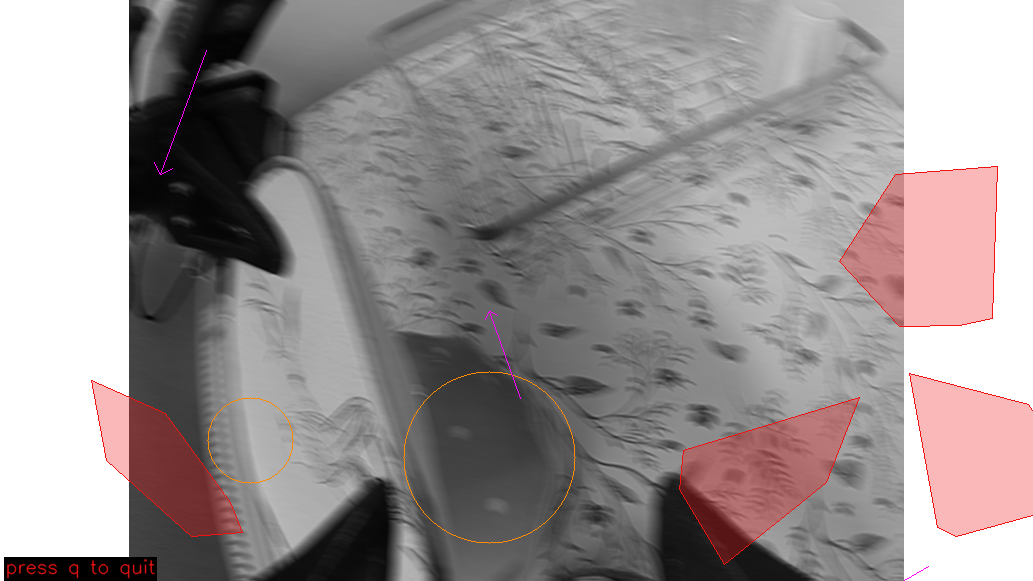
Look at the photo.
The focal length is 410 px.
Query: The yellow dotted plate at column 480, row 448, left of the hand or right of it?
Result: Left for the yellow dotted plate at column 480, row 448.
